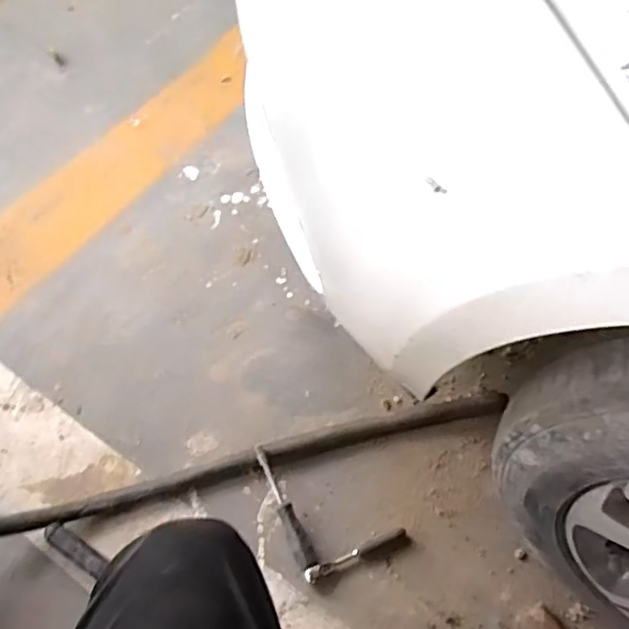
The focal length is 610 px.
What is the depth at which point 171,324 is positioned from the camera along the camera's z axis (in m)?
0.919

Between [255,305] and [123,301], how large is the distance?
201mm

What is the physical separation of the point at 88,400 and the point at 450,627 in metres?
0.564

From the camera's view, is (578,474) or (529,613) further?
(529,613)

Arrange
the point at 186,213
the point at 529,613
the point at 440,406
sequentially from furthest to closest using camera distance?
the point at 186,213 → the point at 440,406 → the point at 529,613

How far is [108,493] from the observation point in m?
0.772

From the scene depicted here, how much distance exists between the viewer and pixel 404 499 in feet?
2.701

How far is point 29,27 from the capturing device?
3.539ft

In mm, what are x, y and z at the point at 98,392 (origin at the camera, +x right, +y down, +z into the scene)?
(-308, 112, 863)

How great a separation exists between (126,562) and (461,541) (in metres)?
0.457

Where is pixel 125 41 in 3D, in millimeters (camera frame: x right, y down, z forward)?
(-347, -501, 1117)

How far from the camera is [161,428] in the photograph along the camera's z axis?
846mm

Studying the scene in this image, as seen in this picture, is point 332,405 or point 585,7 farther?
point 332,405

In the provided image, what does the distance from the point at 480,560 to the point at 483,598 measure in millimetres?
45

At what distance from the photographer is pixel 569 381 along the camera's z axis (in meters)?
0.488

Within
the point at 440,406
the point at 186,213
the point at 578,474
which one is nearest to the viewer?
the point at 578,474

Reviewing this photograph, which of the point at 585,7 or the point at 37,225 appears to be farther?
the point at 37,225

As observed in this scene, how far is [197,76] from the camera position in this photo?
1.150m

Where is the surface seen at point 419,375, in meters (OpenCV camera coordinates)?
(0.099, 0.057, 0.577)

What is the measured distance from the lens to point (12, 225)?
0.955 metres

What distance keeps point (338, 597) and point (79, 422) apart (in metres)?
0.418

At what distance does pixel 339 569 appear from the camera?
0.758 meters

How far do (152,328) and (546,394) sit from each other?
59.7cm
